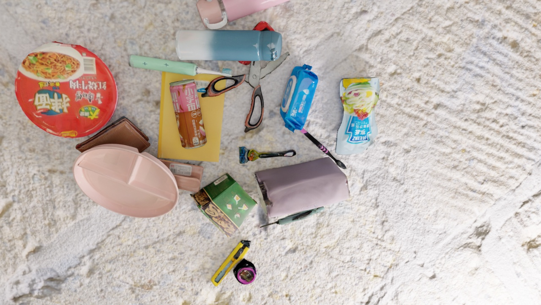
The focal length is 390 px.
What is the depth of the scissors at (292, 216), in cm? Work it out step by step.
Edges: (260, 227), (324, 208)
Physical span across the line of sight ≈ 16.2 cm
Apparent span = √((324 - 260)² + (227 - 208)²) = 67 px
Depth = focal length · physical span / apparent span = 390 · 16.2 / 67 = 94.3 cm
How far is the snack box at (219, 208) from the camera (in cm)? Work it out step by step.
Edges: (190, 194), (231, 235)
Physical span across the line of sight ≈ 13.7 cm
Apparent span = √((231 - 190)² + (235 - 194)²) = 58 px
Depth = focal length · physical span / apparent span = 390 · 13.7 / 58 = 92.1 cm
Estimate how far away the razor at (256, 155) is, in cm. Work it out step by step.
Edges: (239, 154), (296, 154)
Physical span across the line of sight ≈ 14.0 cm
Apparent span = 296 - 239 = 57 px
Depth = focal length · physical span / apparent span = 390 · 14.0 / 57 = 95.8 cm
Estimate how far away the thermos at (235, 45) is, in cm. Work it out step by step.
Edges: (175, 45), (281, 45)
Physical span across the line of sight ≈ 22.4 cm
Apparent span = 281 - 175 = 106 px
Depth = focal length · physical span / apparent span = 390 · 22.4 / 106 = 82.4 cm
